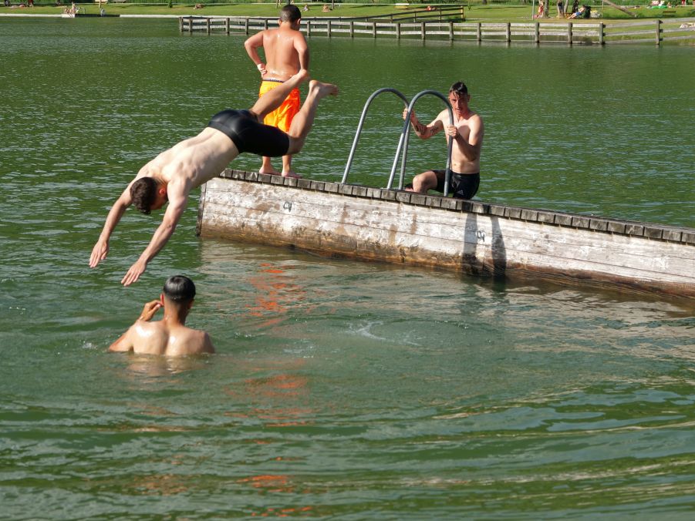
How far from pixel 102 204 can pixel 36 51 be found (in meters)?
38.3

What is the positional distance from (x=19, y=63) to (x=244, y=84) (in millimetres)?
13391

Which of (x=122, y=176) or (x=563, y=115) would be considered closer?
(x=122, y=176)

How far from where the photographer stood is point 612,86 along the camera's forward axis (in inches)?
1443

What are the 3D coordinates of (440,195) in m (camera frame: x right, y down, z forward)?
(1.19, -0.84, 14.49)

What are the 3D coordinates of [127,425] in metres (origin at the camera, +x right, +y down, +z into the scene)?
(-1.72, 1.29, 8.86)

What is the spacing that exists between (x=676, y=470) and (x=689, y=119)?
2204 cm

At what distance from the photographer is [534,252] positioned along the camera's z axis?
43.8ft

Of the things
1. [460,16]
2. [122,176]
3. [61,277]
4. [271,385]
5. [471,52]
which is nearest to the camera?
[271,385]

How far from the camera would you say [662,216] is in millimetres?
16952

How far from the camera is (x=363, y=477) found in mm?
7882

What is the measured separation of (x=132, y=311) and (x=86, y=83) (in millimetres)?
28627

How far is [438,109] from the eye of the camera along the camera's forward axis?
3139 centimetres

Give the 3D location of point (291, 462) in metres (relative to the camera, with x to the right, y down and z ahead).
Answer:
(-0.41, 1.46, 8.17)

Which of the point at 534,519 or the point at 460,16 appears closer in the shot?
the point at 534,519

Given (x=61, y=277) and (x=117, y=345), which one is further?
(x=61, y=277)

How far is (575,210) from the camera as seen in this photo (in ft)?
57.6

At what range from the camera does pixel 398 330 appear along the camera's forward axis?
37.5ft

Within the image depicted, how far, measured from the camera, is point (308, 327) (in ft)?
38.0

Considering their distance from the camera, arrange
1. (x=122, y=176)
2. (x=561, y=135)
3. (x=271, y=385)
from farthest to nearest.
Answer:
1. (x=561, y=135)
2. (x=122, y=176)
3. (x=271, y=385)

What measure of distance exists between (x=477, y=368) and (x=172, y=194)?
126 inches

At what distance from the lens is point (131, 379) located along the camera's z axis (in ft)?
32.2

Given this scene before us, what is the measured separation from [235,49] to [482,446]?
5014cm
